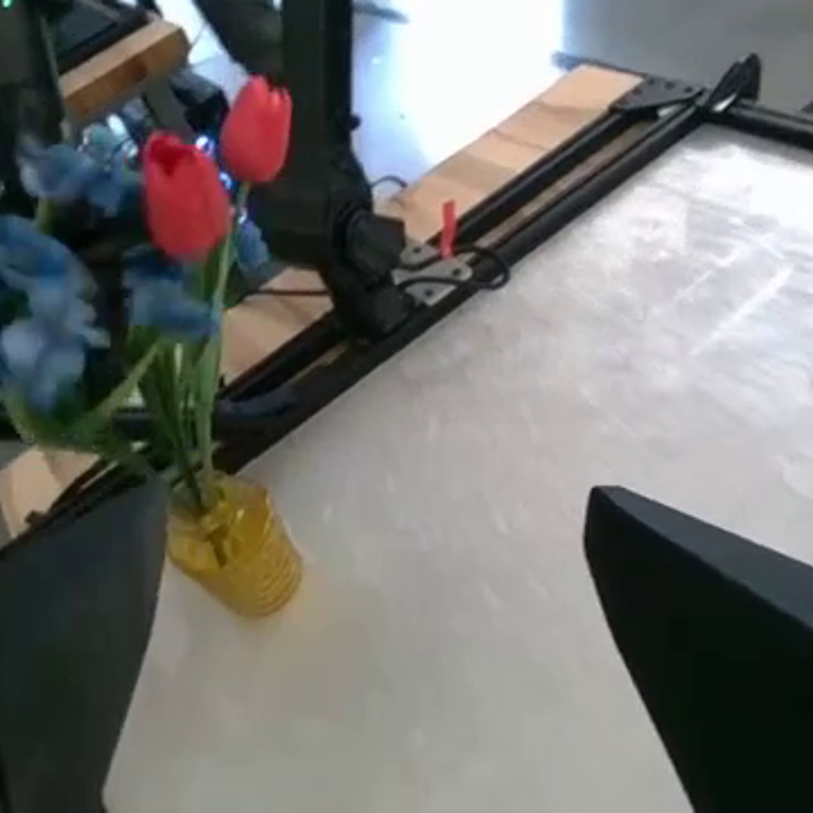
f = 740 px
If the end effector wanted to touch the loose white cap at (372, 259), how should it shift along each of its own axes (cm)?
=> No loose white cap in view, so I can't say.
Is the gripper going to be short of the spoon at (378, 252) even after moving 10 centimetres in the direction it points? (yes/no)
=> I don't see the spoon anywhere in the frame.
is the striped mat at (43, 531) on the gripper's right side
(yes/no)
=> I can't find the striped mat in this picture.
